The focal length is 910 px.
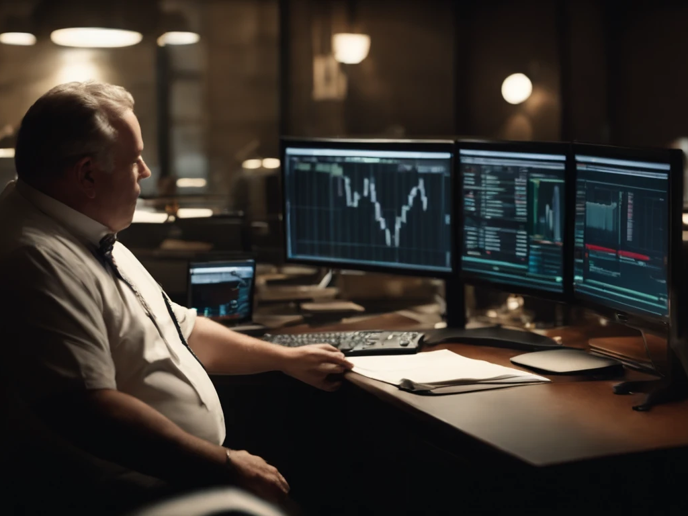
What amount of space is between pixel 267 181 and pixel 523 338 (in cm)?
198

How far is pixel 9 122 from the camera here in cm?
629

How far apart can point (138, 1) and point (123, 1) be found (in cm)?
11

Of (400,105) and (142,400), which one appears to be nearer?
(142,400)

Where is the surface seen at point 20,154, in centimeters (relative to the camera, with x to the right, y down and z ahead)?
(-57, -18, 159)

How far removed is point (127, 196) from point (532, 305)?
71.5 inches

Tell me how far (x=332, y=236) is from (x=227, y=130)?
4.28 m

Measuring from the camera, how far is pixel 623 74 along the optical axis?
6028 mm

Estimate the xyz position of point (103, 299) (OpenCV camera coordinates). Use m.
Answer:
(-0.42, 0.07, 1.60)

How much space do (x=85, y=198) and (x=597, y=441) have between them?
970 mm

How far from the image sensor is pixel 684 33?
550cm

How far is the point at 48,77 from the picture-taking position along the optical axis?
6.41 m

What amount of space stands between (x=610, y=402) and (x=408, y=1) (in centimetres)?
551

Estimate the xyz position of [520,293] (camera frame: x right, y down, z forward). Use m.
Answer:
(0.42, 0.08, 2.18)

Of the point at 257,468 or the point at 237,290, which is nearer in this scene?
the point at 257,468

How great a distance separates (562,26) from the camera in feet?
19.8

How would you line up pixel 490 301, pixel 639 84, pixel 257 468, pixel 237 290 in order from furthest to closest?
pixel 639 84 > pixel 490 301 > pixel 237 290 > pixel 257 468

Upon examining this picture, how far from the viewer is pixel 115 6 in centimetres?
650

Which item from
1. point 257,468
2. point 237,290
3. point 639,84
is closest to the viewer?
point 257,468

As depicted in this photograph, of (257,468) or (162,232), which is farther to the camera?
(162,232)

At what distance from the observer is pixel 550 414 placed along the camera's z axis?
1.59 metres

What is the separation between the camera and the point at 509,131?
21.2ft

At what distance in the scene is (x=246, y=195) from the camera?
6.42m
